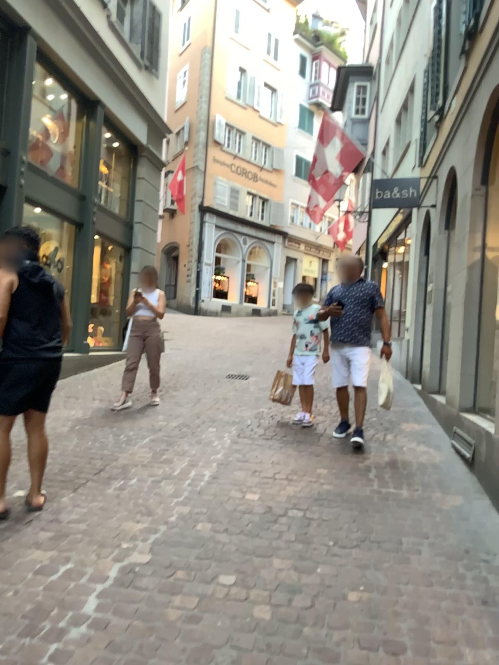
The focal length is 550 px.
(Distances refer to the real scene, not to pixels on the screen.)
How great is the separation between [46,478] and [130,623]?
1741mm

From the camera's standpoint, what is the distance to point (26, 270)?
3131 mm

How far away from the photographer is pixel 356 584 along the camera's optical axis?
2465 mm

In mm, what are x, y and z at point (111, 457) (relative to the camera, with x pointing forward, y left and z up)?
(4059, 1008, -973)

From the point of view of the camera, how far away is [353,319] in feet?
16.1

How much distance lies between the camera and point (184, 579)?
2.46 meters

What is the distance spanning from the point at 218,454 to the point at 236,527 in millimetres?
1233

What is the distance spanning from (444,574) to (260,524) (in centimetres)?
98

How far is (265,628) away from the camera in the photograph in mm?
2123

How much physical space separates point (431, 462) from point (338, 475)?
0.85 m

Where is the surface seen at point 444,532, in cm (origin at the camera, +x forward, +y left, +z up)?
(305, -108, -115)

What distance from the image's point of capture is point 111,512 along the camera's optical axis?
314 centimetres

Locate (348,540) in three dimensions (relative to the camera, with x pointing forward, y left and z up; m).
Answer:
(2.91, -0.53, -1.14)

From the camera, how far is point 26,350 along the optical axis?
10.1 feet

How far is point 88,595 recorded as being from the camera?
2307mm

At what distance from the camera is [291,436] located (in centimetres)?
483

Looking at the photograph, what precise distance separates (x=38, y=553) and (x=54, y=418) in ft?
8.06
